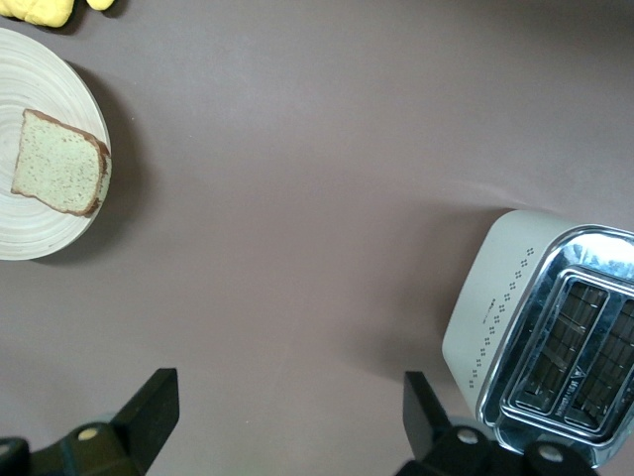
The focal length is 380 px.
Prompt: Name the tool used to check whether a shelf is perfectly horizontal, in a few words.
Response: A spirit level

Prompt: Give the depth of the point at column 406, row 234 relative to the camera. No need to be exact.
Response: 540 mm

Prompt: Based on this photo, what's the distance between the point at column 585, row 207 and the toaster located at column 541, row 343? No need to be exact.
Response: 252 mm

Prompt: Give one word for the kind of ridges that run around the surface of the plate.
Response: Concentric

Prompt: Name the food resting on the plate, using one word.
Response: Bread

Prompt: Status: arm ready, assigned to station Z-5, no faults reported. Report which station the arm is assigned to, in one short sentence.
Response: The arm is assigned to station Z-5.

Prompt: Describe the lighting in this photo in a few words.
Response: Soft light with gentle shadows

